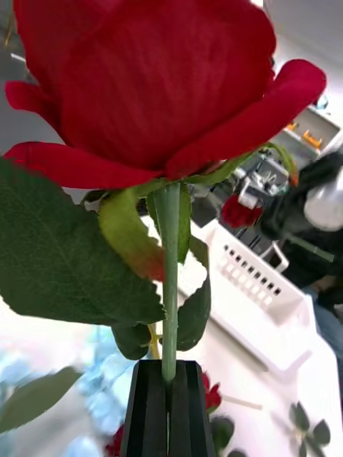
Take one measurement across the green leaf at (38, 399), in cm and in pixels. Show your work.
True size ≈ 4.0 cm
Edges: (30, 382), (44, 412)
Apparent size = √((44 - 30)² + (412 - 382)²) = 33 px
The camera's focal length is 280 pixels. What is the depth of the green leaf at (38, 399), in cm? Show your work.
Distance = focal length × true size / apparent size = 280 × 4.0 / 33 = 33.9 cm
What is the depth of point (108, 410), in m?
0.35
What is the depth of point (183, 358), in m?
0.53
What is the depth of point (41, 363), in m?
0.38
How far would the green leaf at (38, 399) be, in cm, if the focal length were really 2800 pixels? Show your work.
Distance = focal length × true size / apparent size = 2800 × 4.0 / 33 = 339.4 cm
